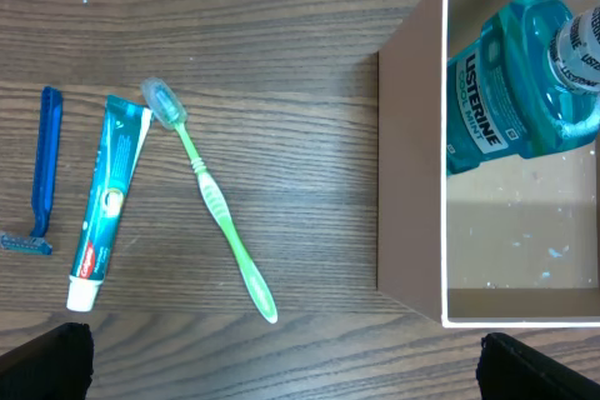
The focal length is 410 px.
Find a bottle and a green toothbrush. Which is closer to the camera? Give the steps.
Bottle: pixel (530, 76), depth ≈ 18.6 cm
Green toothbrush: pixel (166, 108), depth ≈ 27.3 cm
Comparison: 18.6 < 27.3
Answer: bottle
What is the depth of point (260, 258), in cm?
29.6
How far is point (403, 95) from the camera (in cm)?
25.4
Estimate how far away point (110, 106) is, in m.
0.270
